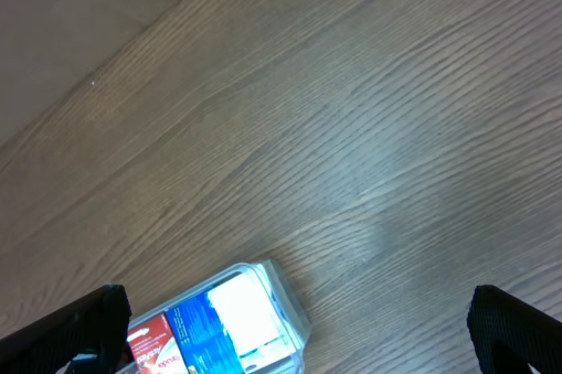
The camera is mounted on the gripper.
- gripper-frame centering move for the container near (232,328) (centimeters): 7.6 to the left; 27.8 down
